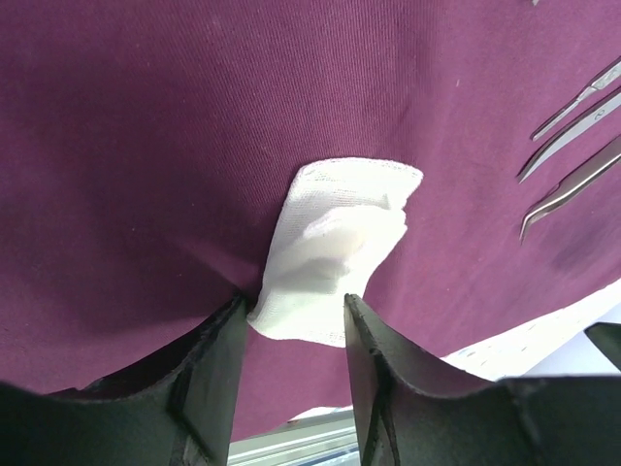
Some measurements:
- depth to the point at (51, 49) (cm): 6.8
- measured depth of the point at (181, 259) (cm): 11.8
- the point at (51, 49) ↔ the point at (446, 149) distance (cm): 12.1
- the point at (446, 149) camera range (cm): 14.0
- the point at (551, 130)-to-point at (436, 293) depth gap (cm): 6.8
- lens-to-point at (269, 442) distance (cm): 29.9
- depth of the point at (507, 319) (cm): 35.6
